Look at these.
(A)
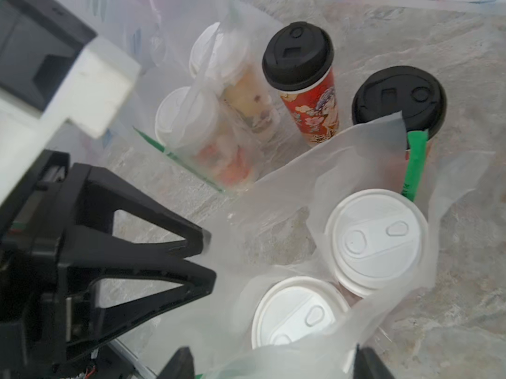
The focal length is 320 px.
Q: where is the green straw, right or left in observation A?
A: right
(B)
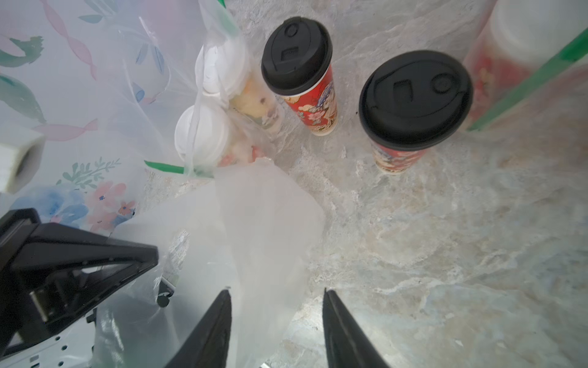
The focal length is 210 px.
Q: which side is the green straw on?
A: right
